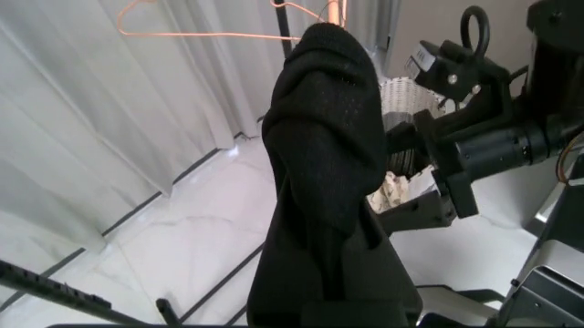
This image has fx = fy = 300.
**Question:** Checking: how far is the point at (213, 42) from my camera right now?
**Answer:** Somewhere near 1266 millimetres.

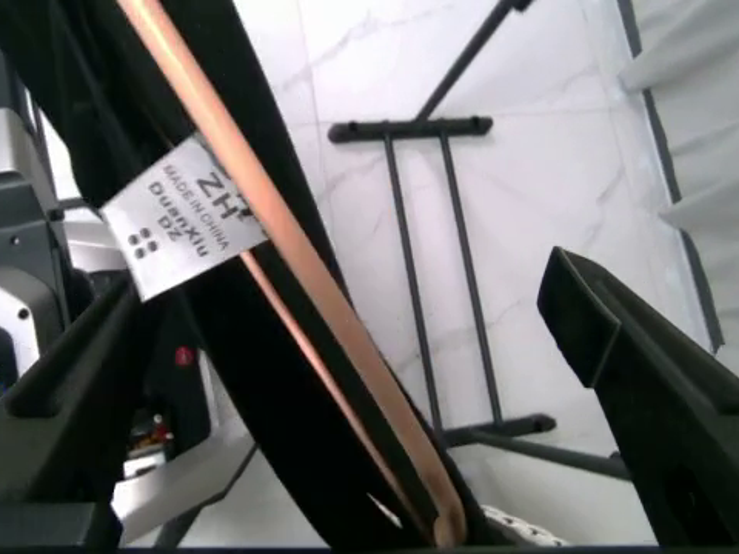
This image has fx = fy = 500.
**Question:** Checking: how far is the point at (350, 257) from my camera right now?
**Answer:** Somewhere near 1134 millimetres.

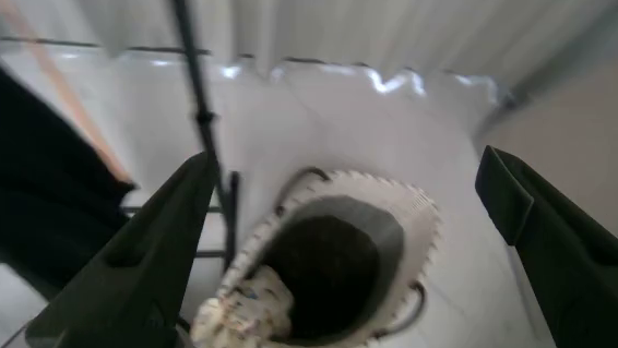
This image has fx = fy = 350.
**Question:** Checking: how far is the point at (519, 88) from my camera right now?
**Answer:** Somewhere near 1512 millimetres.

